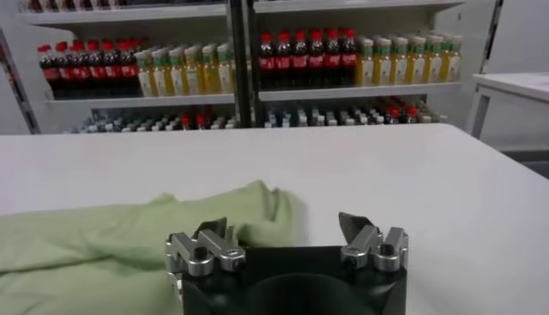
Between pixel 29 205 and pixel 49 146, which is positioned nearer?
pixel 29 205

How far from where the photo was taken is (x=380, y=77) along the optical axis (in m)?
1.23

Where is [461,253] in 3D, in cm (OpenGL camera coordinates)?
(15.8, -8.1, -23.8)

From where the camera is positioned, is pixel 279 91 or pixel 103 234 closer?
pixel 103 234

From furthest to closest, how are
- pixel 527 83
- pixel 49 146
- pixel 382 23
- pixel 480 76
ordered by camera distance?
pixel 382 23 > pixel 480 76 > pixel 527 83 > pixel 49 146

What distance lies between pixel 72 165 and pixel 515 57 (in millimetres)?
2301

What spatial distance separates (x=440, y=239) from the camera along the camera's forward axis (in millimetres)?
256

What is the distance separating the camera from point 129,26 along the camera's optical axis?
4.664 ft

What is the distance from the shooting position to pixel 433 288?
20.8 cm

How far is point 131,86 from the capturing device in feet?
4.22

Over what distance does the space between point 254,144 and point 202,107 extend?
106.7cm

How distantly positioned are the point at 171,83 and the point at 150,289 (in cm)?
121.5

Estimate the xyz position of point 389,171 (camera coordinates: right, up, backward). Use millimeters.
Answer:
(152, -17, -382)

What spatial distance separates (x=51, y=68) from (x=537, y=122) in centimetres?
288.9

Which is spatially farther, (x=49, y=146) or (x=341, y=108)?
(x=341, y=108)

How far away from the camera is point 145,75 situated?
1251 mm

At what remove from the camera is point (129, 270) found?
24.6cm

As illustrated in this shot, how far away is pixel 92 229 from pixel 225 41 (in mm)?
1354

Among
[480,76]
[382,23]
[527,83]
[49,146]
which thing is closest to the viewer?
[49,146]

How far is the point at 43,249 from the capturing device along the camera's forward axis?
266 mm

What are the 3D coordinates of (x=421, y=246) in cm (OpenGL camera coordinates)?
(12.9, -7.8, -24.9)

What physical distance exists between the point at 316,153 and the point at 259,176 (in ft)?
0.37

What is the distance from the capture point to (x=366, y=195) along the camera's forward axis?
331mm
